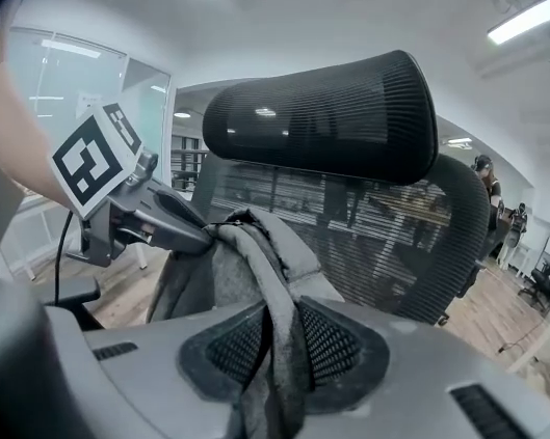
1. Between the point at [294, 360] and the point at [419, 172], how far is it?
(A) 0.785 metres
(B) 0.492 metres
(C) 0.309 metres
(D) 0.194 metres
D
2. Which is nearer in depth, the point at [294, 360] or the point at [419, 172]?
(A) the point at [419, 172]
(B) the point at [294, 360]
B
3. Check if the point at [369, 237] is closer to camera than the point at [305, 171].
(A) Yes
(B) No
A
